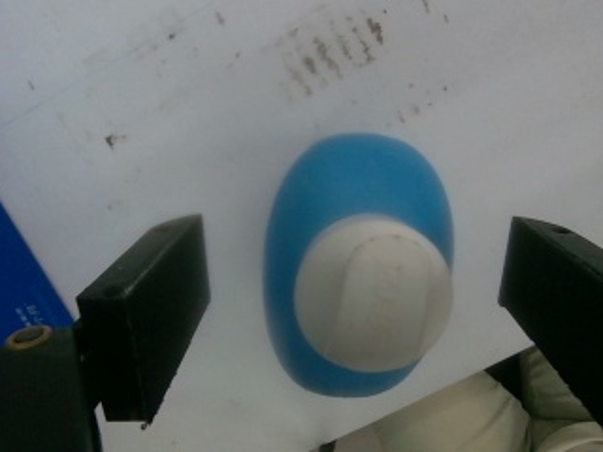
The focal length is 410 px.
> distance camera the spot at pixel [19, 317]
0.247m
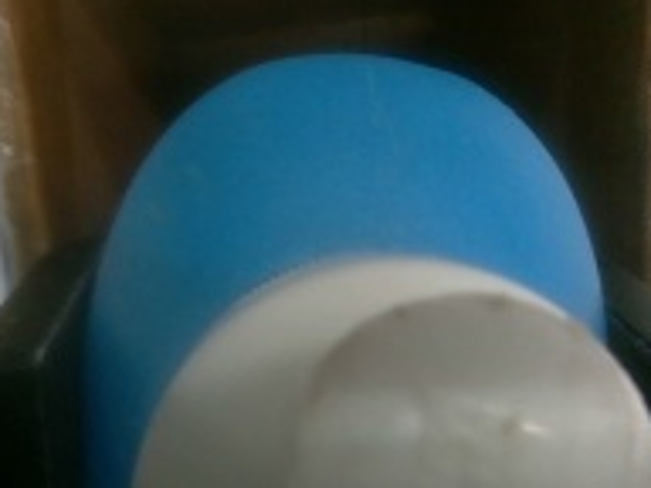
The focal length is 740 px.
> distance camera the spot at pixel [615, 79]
0.122m
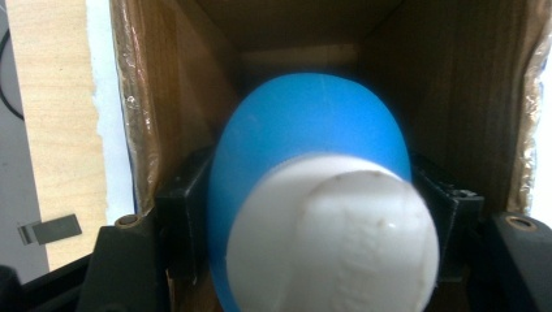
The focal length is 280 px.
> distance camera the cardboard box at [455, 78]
0.097m
